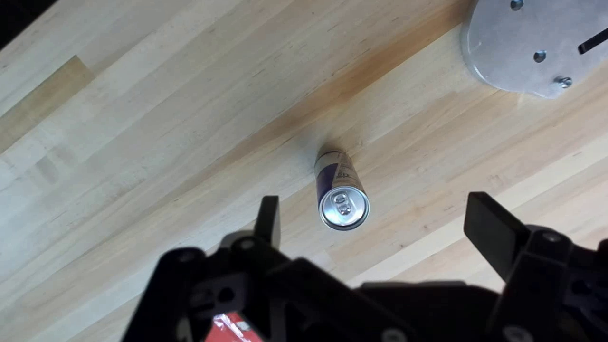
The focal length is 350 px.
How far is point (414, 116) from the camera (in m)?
0.448
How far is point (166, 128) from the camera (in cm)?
44.7
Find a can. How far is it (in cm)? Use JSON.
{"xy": [340, 194], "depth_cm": 34.8}
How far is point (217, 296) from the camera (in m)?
0.116
